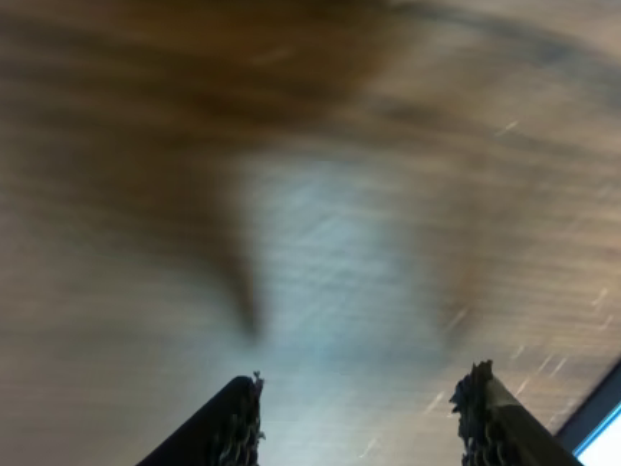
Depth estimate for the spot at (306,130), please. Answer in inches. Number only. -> 3.1
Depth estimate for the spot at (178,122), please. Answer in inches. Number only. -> 3.1
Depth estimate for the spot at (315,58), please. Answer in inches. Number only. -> 2.8
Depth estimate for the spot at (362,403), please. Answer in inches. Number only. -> 4.8
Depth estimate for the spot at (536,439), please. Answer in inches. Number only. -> 2.5
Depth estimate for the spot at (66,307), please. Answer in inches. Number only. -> 4.0
